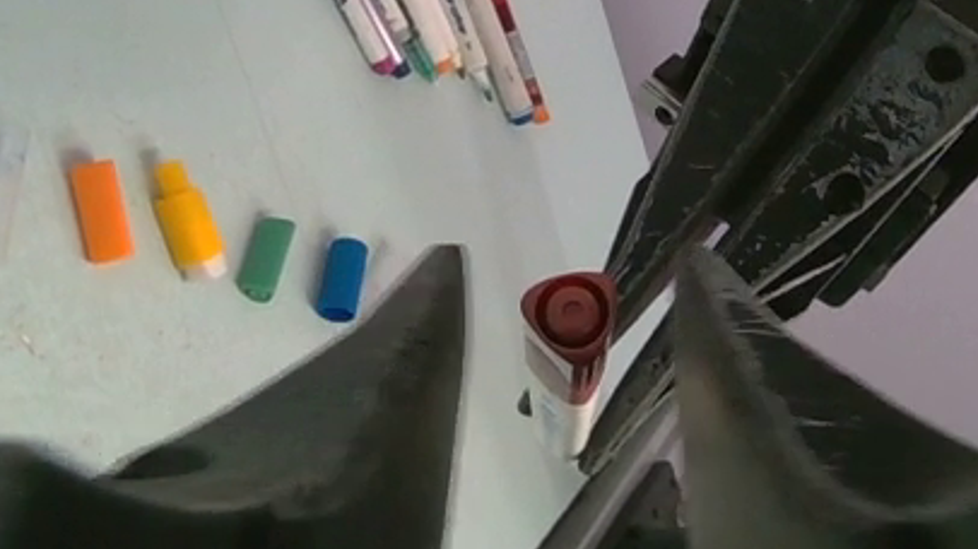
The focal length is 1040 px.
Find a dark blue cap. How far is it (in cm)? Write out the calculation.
Pixel: (340, 290)
Edge pixels: (334, 322), (350, 239)
Size in pixels = √((350 - 334)² + (322 - 239)²) = 85 px
Actual size ≈ 3.3 cm
Depth = focal length · actual size / size in pixels = 1040 · 3.3 / 85 = 40.4 cm
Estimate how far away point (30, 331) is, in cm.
28.5
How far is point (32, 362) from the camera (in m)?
0.284
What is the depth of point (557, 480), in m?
0.546
